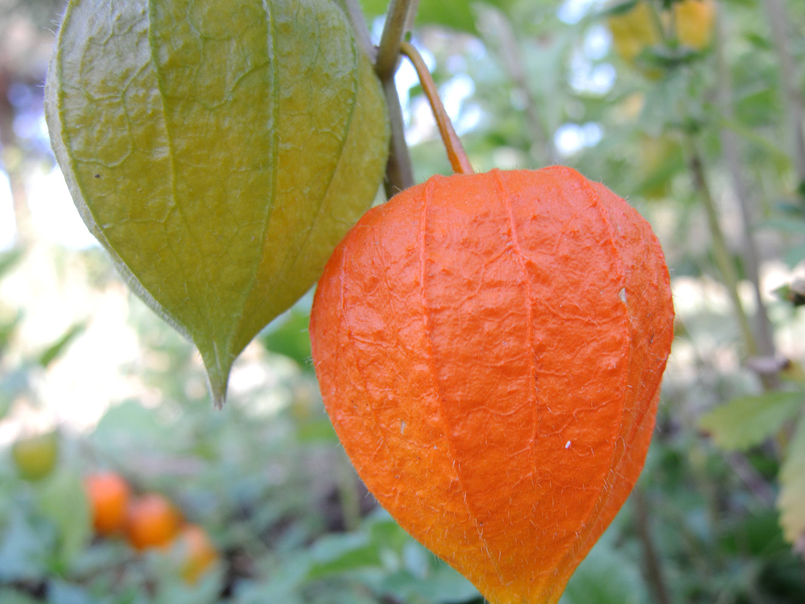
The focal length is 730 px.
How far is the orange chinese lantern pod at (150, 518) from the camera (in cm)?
65.0
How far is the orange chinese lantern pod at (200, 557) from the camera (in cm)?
64.0
